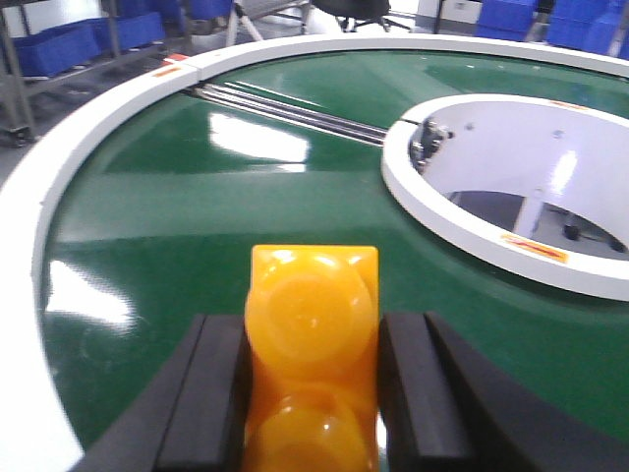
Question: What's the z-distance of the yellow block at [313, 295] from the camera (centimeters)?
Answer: 10.8

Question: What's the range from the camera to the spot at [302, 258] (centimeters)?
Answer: 11.2

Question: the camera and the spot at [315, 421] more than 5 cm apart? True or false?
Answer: true

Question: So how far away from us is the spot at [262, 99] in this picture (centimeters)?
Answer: 109.5

